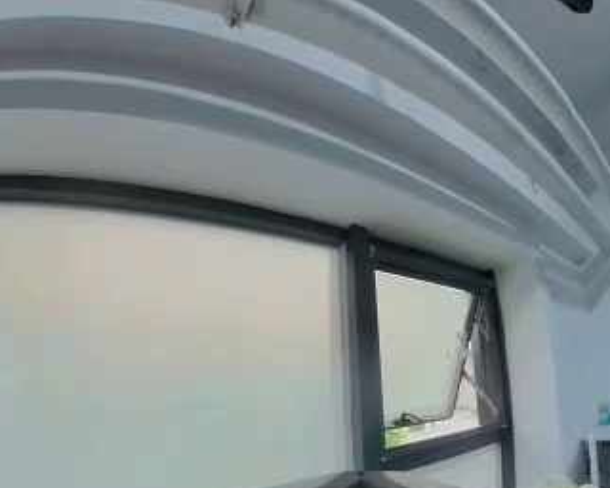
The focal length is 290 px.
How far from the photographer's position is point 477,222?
1060 mm

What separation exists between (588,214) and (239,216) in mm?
1759

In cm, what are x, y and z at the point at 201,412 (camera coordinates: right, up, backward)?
(-31.2, -45.3, -70.7)

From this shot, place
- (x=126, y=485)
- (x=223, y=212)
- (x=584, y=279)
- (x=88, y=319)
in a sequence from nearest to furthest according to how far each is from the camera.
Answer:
1. (x=126, y=485)
2. (x=88, y=319)
3. (x=223, y=212)
4. (x=584, y=279)

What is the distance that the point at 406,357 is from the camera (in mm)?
1192

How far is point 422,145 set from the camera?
103.0cm

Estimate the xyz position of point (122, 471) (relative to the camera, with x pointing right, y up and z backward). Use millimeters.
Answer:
(-516, -549, -555)

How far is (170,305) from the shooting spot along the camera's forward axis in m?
0.83

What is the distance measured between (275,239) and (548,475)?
1633 mm

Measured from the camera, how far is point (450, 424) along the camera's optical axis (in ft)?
3.93

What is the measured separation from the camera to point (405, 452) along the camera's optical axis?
2.546ft

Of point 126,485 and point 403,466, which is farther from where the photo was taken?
point 403,466

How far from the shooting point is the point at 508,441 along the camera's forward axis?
97.4 centimetres

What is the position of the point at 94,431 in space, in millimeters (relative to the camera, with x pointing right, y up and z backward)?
(-584, -442, -584)

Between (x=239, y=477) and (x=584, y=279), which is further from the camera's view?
(x=584, y=279)

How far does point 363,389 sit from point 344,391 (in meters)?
0.09

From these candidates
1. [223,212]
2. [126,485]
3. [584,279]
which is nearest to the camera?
[126,485]

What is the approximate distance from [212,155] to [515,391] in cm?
162.2

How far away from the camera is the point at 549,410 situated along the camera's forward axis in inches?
34.60

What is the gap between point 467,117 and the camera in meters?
0.87

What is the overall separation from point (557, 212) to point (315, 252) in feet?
4.30

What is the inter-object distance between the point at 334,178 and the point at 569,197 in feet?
3.92

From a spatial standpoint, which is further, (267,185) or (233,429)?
(267,185)
